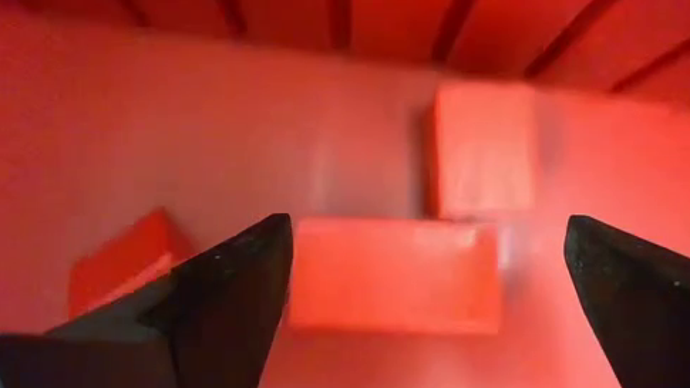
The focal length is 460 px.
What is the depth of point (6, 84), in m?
0.151
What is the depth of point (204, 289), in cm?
6.9
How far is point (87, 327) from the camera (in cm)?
5.7
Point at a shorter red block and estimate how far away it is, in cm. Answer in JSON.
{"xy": [138, 256], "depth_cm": 13.3}
